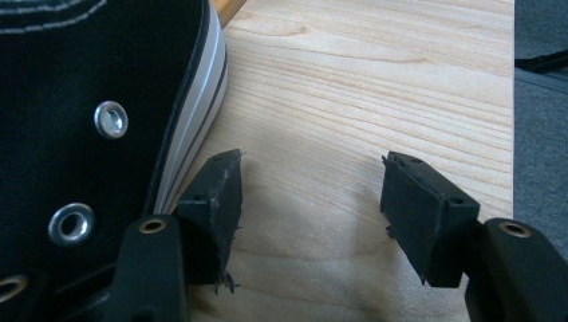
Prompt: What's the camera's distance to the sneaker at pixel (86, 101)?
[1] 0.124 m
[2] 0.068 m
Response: 2

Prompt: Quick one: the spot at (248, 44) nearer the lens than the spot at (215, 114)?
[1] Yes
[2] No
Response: 2

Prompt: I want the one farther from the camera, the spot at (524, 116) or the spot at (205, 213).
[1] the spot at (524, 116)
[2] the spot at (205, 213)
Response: 1

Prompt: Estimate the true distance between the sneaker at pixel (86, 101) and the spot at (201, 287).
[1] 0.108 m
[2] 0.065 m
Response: 2

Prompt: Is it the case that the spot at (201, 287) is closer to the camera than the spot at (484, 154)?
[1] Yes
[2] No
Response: 1

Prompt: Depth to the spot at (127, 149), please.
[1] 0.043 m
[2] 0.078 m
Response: 2

